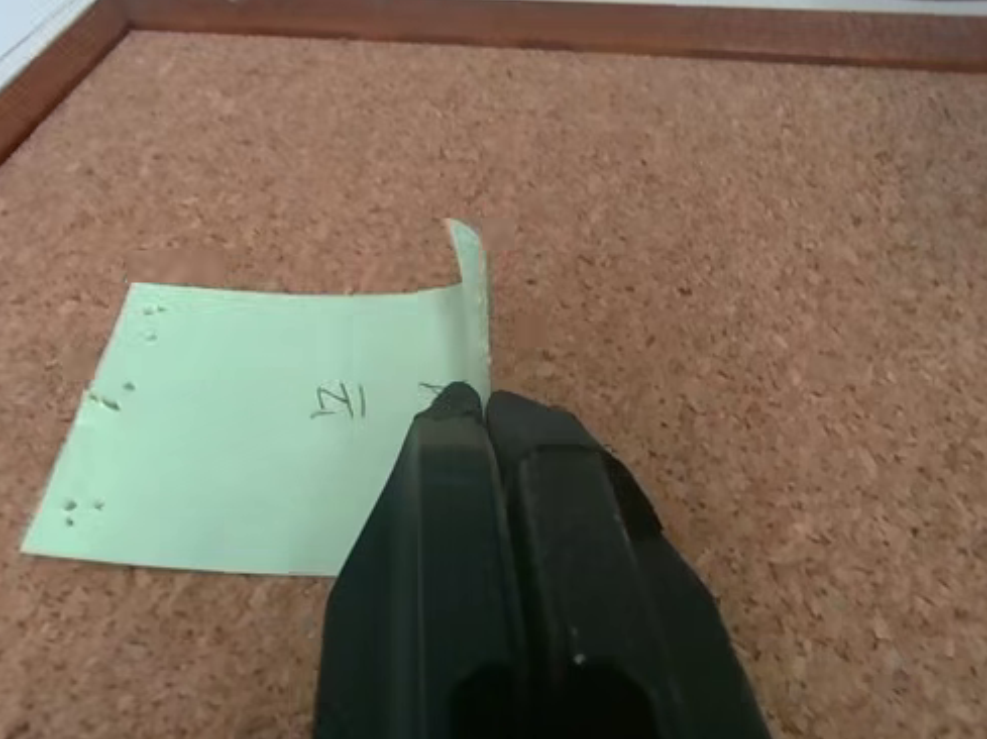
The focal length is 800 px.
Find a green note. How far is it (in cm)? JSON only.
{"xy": [241, 427], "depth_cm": 11.9}
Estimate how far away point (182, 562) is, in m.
0.11
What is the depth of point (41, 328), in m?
0.14
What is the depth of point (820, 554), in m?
0.10
